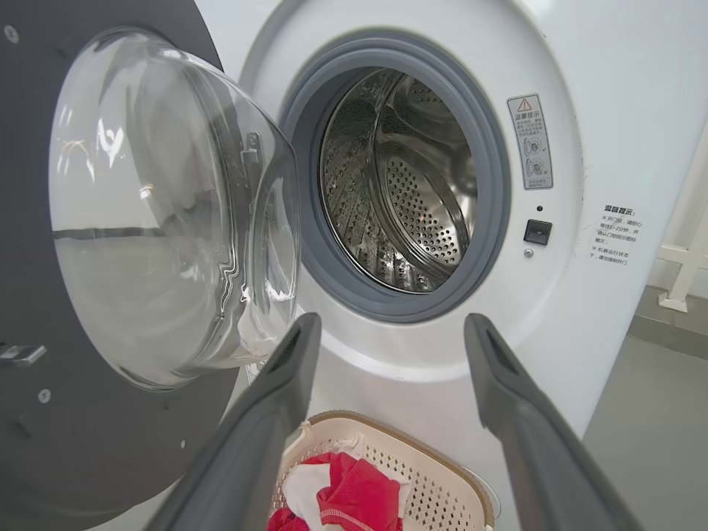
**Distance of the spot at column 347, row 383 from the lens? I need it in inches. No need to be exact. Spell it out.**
Twenty-three inches

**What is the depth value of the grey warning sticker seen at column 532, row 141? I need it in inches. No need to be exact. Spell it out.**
Thirteen inches

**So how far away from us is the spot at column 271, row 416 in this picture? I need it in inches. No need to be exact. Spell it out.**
Three inches

